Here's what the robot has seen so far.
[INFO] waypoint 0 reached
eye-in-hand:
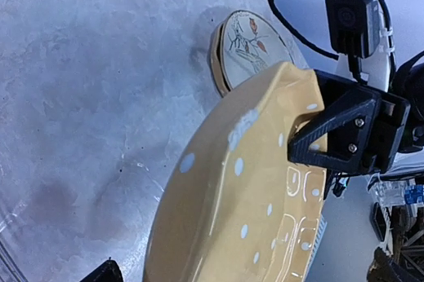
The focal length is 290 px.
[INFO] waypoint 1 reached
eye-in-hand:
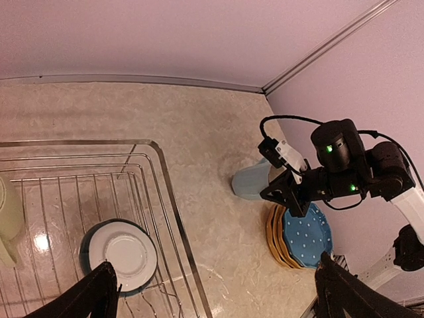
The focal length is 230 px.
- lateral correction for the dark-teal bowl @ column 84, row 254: left
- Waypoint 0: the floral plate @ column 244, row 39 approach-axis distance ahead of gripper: 17 inches
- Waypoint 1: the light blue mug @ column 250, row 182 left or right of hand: right
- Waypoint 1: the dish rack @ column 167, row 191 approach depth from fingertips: 12 inches
